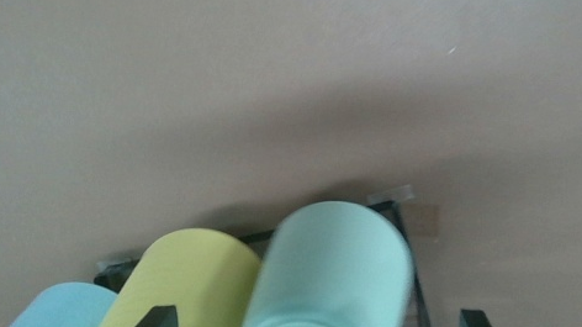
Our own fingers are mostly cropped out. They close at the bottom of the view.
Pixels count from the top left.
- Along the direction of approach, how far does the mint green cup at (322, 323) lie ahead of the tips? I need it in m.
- 0.013 m
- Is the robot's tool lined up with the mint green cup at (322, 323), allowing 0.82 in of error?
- yes
